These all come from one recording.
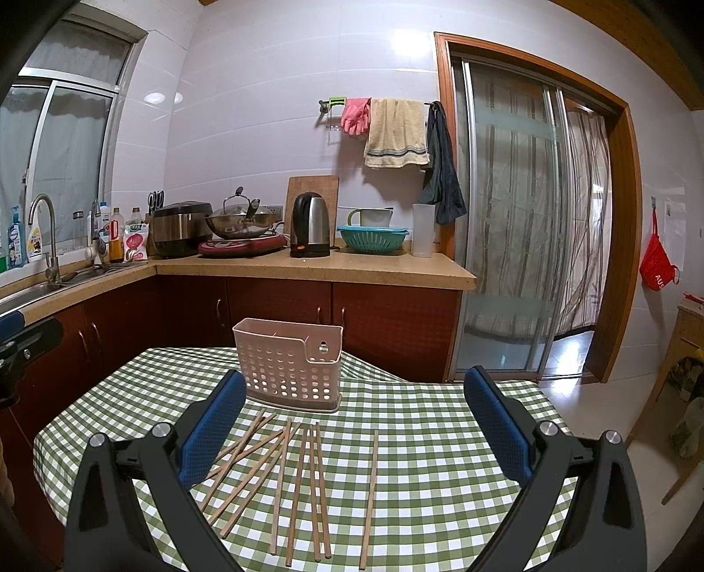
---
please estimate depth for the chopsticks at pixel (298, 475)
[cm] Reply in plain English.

Relative to the camera, the chopsticks at pixel (298, 475) sits at a depth of 30.3 cm.

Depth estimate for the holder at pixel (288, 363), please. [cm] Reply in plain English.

From where the picture was taken, the holder at pixel (288, 363) is about 42.4 cm away.

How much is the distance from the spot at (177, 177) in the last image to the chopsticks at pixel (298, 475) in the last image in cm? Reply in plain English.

The segment joining the spot at (177, 177) in the last image and the chopsticks at pixel (298, 475) in the last image has a length of 176.5 cm.

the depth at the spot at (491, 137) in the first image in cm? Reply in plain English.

The spot at (491, 137) in the first image lies at roughly 127.6 cm from the camera.

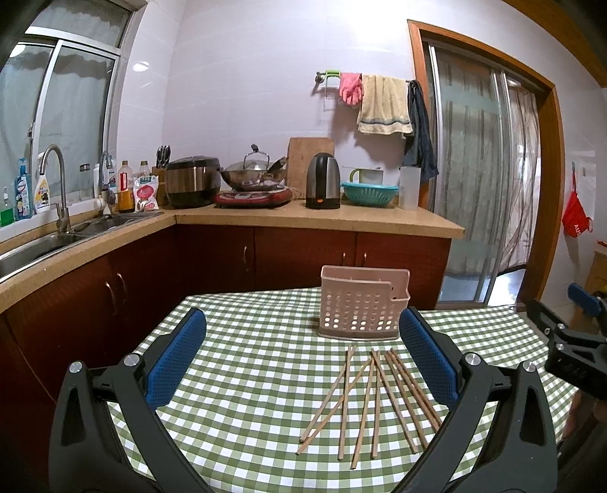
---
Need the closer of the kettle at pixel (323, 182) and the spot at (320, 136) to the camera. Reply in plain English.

Between the kettle at pixel (323, 182) and the spot at (320, 136), the one closer to the camera is the kettle at pixel (323, 182).

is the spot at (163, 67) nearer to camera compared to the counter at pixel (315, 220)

no

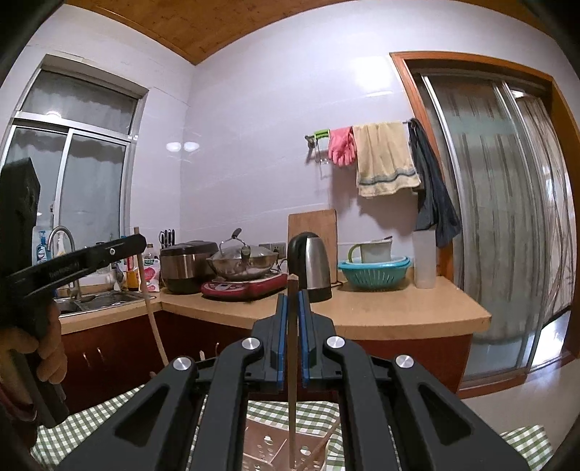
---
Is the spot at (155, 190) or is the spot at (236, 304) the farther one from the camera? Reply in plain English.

Between the spot at (155, 190) and the spot at (236, 304), the one lying at greater depth is the spot at (155, 190).

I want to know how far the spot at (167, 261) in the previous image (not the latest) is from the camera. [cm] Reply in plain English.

The depth of the spot at (167, 261) in the previous image (not the latest) is 83.6 cm.

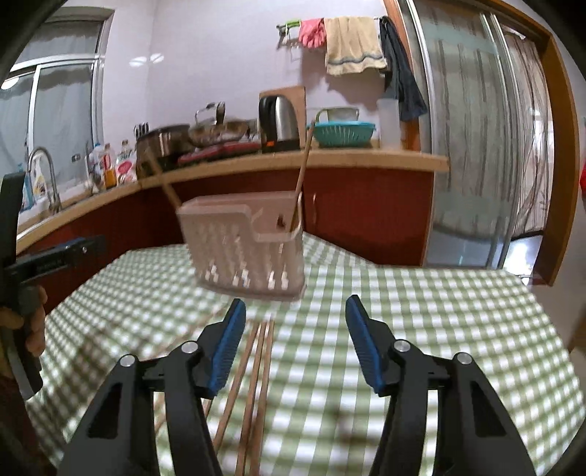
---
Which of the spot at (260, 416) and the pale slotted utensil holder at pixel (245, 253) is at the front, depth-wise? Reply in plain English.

Checking the spot at (260, 416) against the pale slotted utensil holder at pixel (245, 253), the one with less depth is the spot at (260, 416).

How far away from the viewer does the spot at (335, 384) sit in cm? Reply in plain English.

The estimated depth of the spot at (335, 384) from the camera is 19.5 cm.

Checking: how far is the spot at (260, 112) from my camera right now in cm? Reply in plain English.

From the lens, the spot at (260, 112) is about 67.5 cm away.

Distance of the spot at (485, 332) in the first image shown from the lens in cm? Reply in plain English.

The camera is separated from the spot at (485, 332) in the first image shown by 159.7 cm.

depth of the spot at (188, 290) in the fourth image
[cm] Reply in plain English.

The depth of the spot at (188, 290) in the fourth image is 36.7 cm.

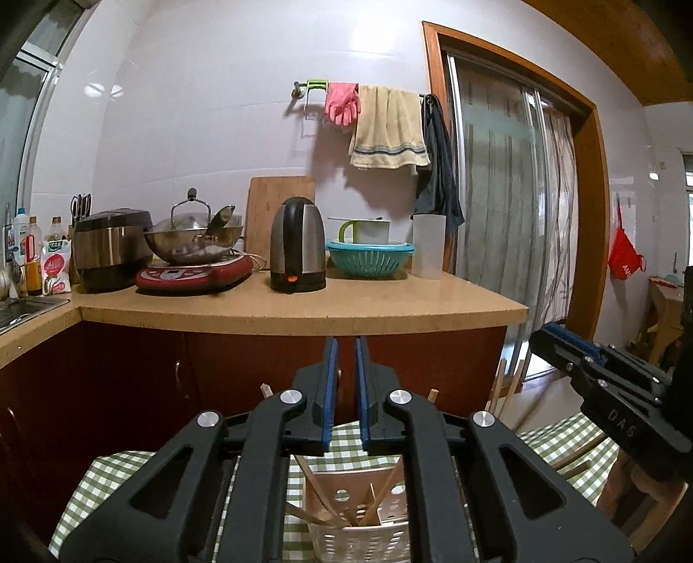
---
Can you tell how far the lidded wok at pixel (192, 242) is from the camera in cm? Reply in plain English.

Seen from the camera, the lidded wok at pixel (192, 242) lies at a depth of 61.4 cm.

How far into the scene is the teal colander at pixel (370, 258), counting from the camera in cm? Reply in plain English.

The teal colander at pixel (370, 258) has a depth from the camera of 77.8 cm.

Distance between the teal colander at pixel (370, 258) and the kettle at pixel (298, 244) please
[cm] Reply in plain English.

The 3D distance between the teal colander at pixel (370, 258) and the kettle at pixel (298, 244) comes to 24.5 cm.

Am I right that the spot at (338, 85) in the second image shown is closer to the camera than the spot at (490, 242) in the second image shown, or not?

yes

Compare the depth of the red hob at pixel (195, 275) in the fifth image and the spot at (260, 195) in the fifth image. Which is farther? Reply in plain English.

Of the pair the red hob at pixel (195, 275) in the fifth image and the spot at (260, 195) in the fifth image, the one farther out is the spot at (260, 195) in the fifth image.

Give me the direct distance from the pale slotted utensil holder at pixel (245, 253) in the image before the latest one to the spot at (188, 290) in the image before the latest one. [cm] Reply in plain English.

The distance from the pale slotted utensil holder at pixel (245, 253) in the image before the latest one to the spot at (188, 290) in the image before the latest one is 16.0 cm.

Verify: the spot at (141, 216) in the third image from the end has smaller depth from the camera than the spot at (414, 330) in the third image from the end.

no

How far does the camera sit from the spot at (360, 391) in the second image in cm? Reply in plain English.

The depth of the spot at (360, 391) in the second image is 33.2 cm.

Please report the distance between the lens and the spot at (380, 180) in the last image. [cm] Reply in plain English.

The distance from the camera to the spot at (380, 180) in the last image is 100.9 cm.

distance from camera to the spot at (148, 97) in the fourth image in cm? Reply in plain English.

The distance between the lens and the spot at (148, 97) in the fourth image is 116.0 cm.

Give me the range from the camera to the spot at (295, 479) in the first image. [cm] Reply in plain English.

The spot at (295, 479) in the first image appears at a camera distance of 29.8 cm.

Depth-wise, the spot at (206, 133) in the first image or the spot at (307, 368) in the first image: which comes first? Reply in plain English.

Comparing the spot at (206, 133) in the first image and the spot at (307, 368) in the first image, the smaller distance from the camera belongs to the spot at (307, 368) in the first image.

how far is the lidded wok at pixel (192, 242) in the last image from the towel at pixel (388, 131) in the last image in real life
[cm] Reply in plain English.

A straight line from the towel at pixel (388, 131) in the last image to the lidded wok at pixel (192, 242) in the last image would be 77.5 cm long.

